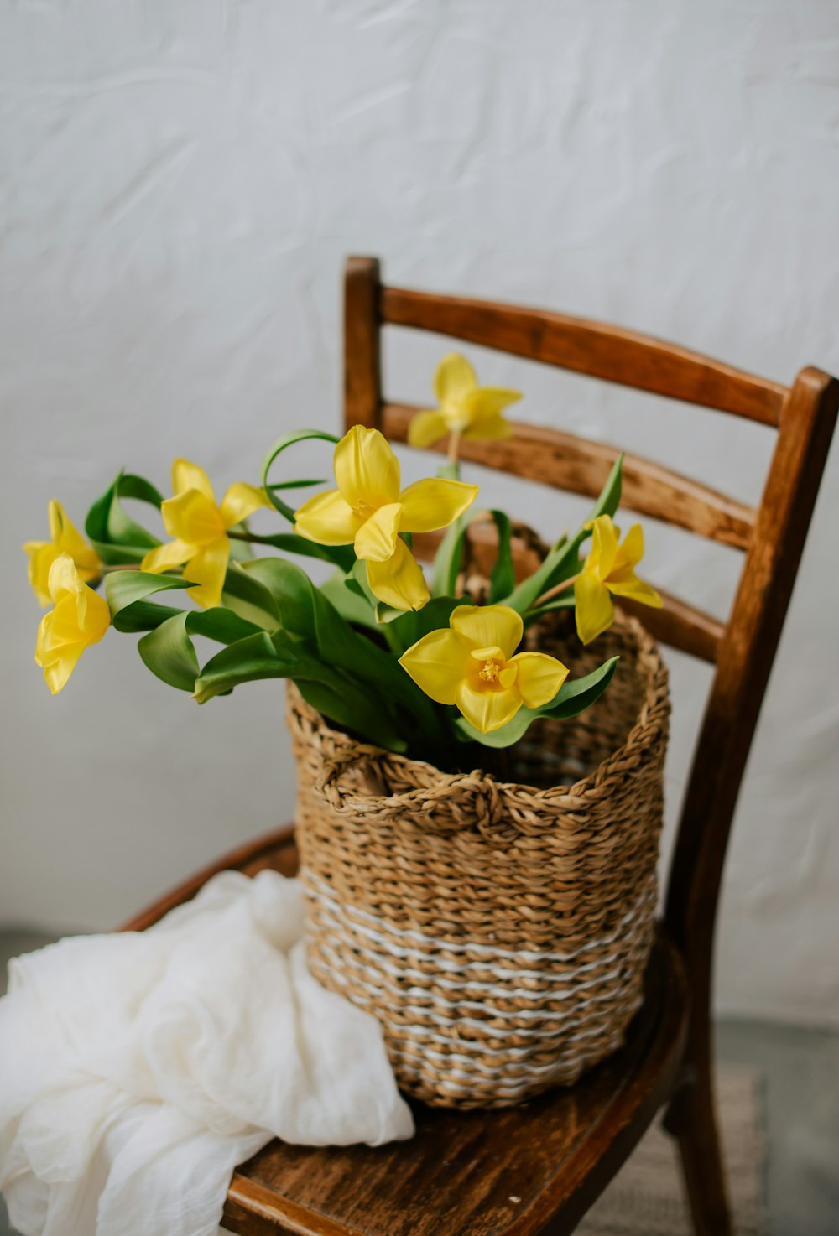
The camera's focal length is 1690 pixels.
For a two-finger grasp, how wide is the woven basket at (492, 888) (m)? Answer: 0.244
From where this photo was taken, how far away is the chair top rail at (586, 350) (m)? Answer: 1.260
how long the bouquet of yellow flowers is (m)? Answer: 0.374
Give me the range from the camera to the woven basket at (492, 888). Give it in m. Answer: 1.030
